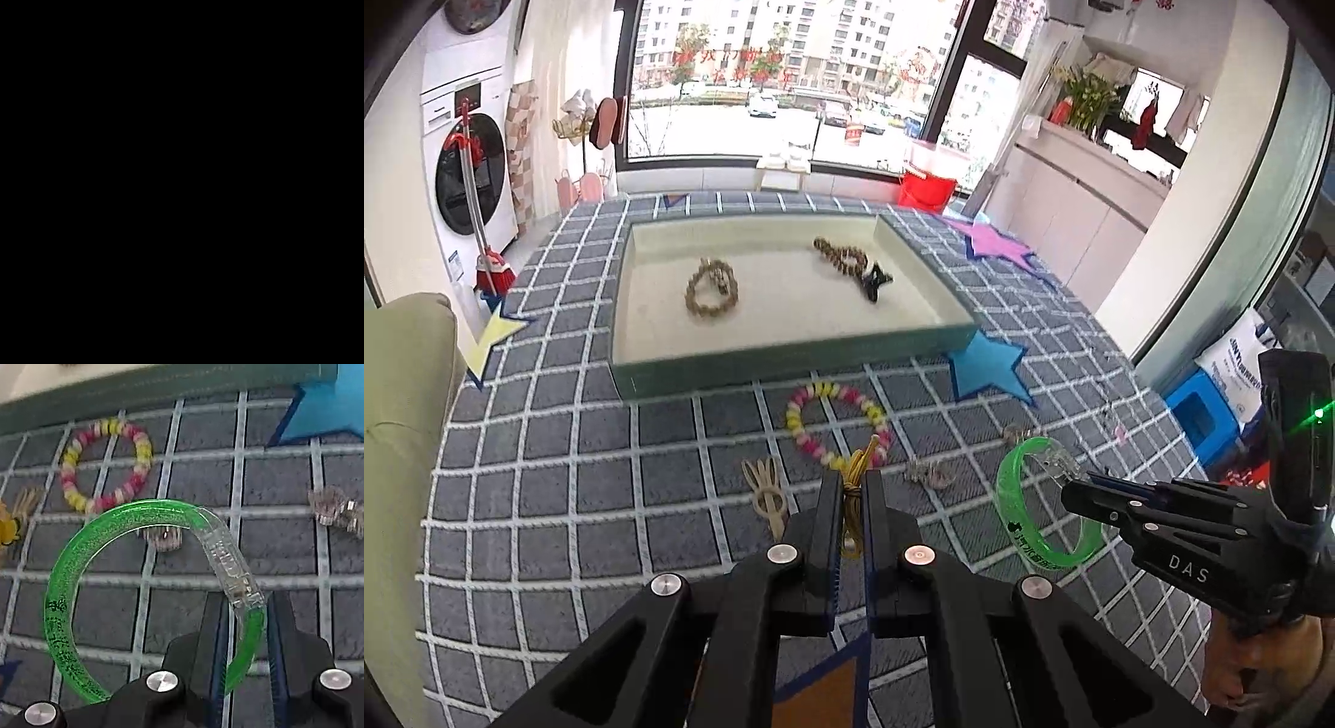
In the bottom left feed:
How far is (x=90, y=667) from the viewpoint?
18.6 cm

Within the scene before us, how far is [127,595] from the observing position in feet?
0.651

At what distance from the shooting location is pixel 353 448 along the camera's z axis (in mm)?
197

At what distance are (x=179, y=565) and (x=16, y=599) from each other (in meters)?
0.102

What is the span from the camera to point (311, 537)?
0.182 m

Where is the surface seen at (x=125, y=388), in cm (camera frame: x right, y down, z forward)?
(-3.9, -10.1, 24.4)

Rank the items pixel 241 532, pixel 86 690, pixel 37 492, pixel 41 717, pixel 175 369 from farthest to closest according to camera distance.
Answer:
pixel 37 492
pixel 175 369
pixel 241 532
pixel 86 690
pixel 41 717

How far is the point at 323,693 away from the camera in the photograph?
0.074 meters

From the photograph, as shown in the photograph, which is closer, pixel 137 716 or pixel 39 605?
pixel 137 716

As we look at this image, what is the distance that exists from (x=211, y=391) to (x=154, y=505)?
0.441ft

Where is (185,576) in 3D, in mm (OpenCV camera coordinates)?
(1, 15, 193)

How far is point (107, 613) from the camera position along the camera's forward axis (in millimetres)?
197

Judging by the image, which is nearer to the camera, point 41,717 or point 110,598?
point 41,717

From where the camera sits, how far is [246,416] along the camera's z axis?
0.755 ft

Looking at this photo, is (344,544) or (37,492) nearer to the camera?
(344,544)

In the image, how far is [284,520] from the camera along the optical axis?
0.190 meters

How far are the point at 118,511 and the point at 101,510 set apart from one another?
8.4cm

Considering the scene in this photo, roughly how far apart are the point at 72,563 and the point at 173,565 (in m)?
0.068

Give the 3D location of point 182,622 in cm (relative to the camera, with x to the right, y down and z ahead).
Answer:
(0.0, 3.6, 18.3)

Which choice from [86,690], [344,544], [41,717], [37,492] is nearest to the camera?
[41,717]

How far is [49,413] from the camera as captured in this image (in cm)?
27.1

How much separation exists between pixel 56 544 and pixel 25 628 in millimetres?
53

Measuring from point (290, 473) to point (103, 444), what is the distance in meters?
0.126
